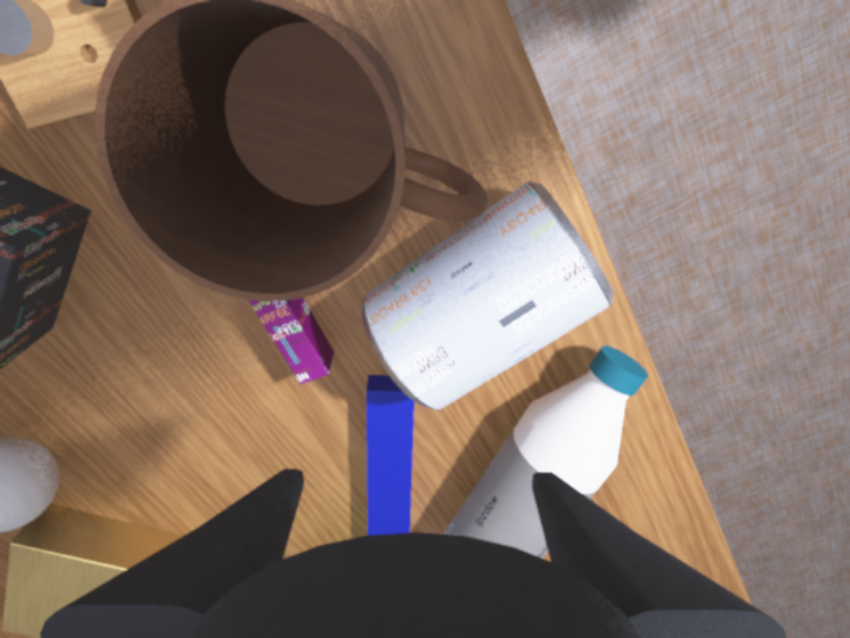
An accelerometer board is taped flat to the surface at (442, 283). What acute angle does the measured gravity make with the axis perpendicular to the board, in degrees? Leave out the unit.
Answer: 51
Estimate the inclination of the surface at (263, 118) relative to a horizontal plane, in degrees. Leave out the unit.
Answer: 0
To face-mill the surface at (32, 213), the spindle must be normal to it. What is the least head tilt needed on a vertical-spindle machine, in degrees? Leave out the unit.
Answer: 90
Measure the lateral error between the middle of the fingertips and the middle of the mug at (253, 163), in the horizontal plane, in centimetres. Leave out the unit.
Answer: 8.4
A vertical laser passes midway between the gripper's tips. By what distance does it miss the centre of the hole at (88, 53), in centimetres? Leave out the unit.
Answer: 17.8
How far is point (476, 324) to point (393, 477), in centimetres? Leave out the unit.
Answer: 15.7
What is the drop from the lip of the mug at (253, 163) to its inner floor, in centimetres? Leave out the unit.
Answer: 11.6
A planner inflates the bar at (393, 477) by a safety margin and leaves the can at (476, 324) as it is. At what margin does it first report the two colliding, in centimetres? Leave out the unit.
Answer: 1.7
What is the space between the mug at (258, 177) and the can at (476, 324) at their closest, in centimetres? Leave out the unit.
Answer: 1.7
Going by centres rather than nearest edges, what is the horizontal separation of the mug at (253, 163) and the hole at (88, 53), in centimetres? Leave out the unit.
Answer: 10.5
